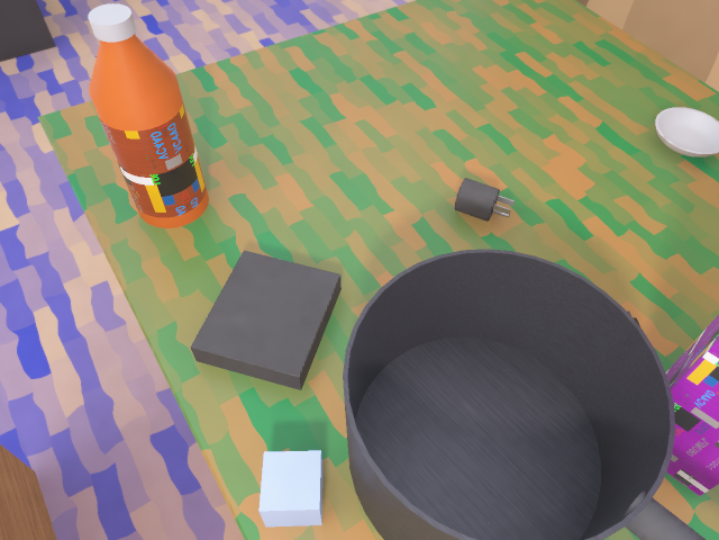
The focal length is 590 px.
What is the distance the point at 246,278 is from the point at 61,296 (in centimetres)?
107.7

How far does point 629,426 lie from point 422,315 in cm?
16.5

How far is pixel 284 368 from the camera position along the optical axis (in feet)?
1.505

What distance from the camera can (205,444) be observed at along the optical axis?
0.446 m

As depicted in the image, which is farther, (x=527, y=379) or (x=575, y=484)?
(x=527, y=379)

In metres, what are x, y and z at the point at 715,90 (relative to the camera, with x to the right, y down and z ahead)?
(0.450, -0.227, 0.728)

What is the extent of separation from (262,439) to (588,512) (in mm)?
243

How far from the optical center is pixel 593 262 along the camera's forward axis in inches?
21.91

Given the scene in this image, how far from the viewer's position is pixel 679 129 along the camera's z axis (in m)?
0.673

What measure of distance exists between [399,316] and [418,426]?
0.088m

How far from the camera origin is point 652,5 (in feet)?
2.479

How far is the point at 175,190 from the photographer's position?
542 mm

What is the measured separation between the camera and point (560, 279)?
41.3 cm

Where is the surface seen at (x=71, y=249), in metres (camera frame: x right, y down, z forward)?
(-0.711, -0.051, 1.492)

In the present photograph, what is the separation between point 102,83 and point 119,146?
0.056 m

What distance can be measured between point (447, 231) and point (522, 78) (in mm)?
283

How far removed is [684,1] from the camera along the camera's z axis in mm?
717

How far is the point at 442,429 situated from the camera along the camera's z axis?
1.478 feet

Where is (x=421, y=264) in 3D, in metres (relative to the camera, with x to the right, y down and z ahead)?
(0.043, -0.003, 0.406)
